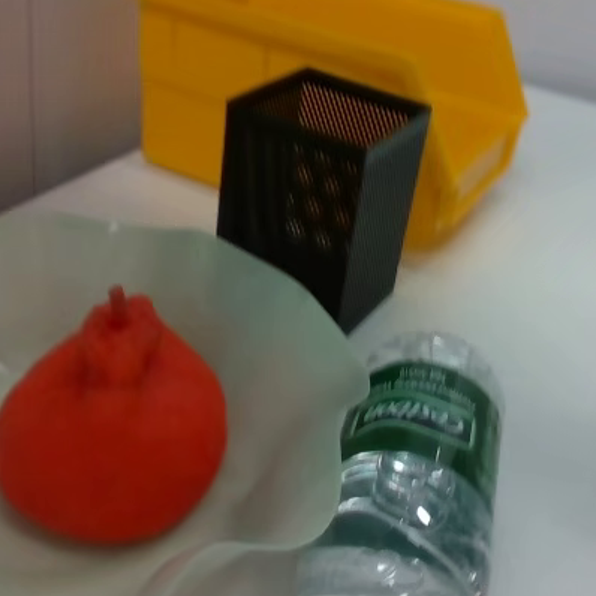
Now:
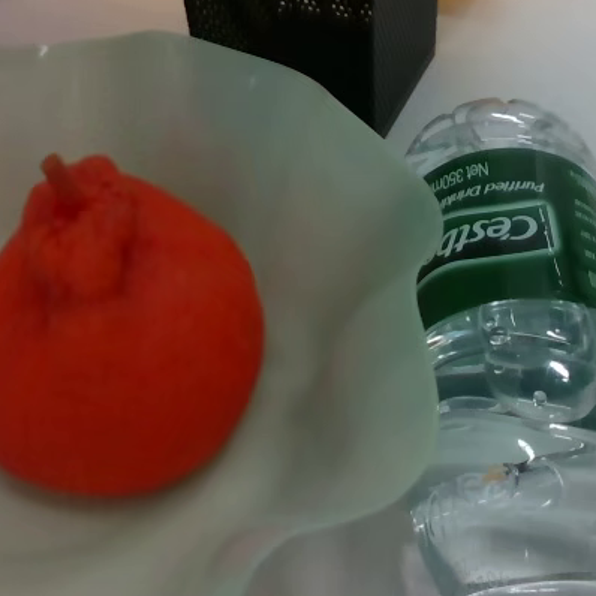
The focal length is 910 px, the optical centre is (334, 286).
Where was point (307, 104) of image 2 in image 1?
[292, 297]
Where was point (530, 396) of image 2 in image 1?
[403, 508]
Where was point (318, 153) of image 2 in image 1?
[292, 330]
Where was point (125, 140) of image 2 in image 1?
[153, 298]
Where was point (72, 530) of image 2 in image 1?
[49, 563]
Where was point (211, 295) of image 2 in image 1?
[196, 407]
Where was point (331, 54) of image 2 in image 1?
[316, 271]
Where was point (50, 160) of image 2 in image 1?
[115, 289]
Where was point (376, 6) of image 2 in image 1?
[354, 245]
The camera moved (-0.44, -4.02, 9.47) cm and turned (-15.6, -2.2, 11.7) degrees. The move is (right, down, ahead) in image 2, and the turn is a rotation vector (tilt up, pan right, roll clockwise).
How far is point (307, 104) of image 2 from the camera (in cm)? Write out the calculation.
Match in image 1: (292, 297)
Lens distortion: small
With the camera's turn undone = (292, 297) rotated by (15.6, 2.2, -11.7) degrees = (303, 51)
Shift in y = 51 - 104 = -53 px
Pixels from centre = 51 - 286 = -235 px
Depth = (focal length * move down - pixels from centre * move ahead) / shift = (910 * (-4.02) - (-235) * 9.47) / (-53) = (-3658.2 - (-2225.45)) / (-53) = -1432.75 / (-53) = 27.0 cm
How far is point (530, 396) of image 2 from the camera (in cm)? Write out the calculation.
Match in image 1: (403, 508)
Lens distortion: small
With the camera's turn undone = (403, 508) rotated by (15.6, 2.2, -11.7) degrees = (454, 236)
Shift in y = 236 - 396 = -160 px
Pixels from centre = 236 - 286 = -50 px
Depth = (focal length * move down - pixels from centre * move ahead) / shift = (910 * (-4.02) - (-50) * 9.47) / (-160) = (-3658.2 - (-473.5)) / (-160) = -3184.7 / (-160) = 19.9 cm
